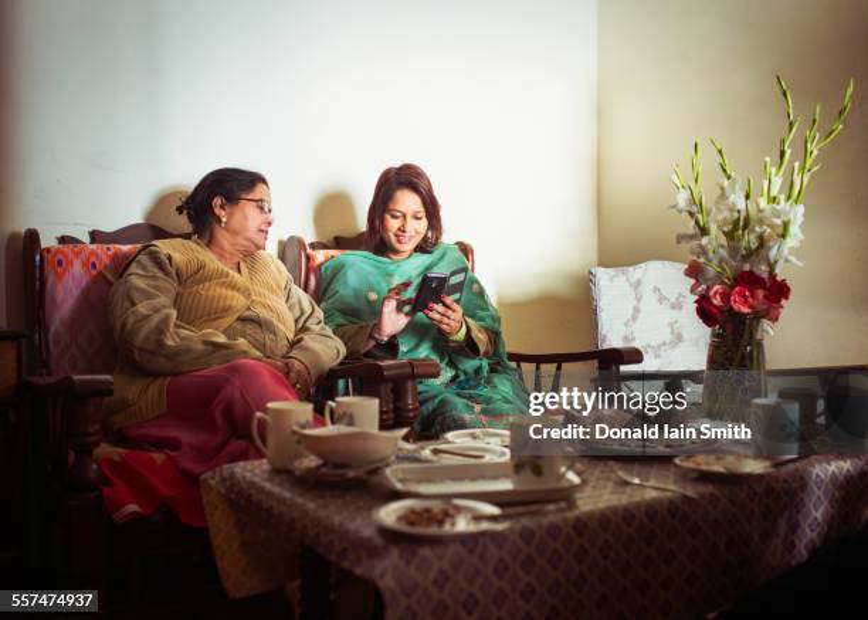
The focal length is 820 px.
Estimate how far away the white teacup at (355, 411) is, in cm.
135.4
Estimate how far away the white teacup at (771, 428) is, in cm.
142.0
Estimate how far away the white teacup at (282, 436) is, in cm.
130.6
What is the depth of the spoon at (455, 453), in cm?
135.1
